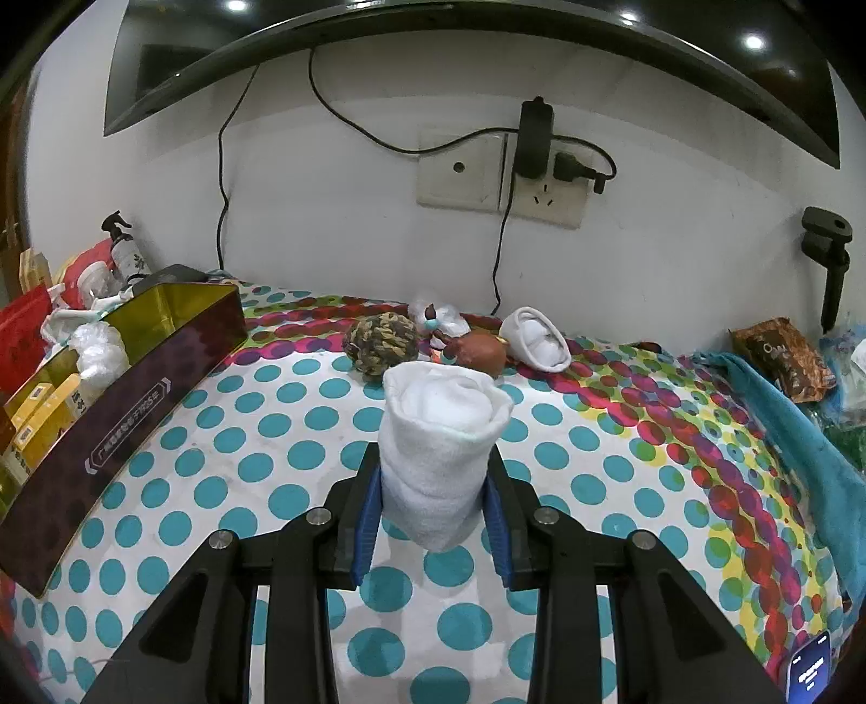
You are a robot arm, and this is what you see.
I need the length of the white towel at (443, 421). Give it in cm. Round it. Don't use digits.

Six centimetres

how wide the white towel at (443, 421) is? Give it in cm. Round it. Don't use digits.

Three centimetres

If you stretched a string from the white towel at (443, 421) straight to the wall socket at (545, 199), how long would it be? Give it in cm. Round it. Don't use digits.

Twenty-eight centimetres

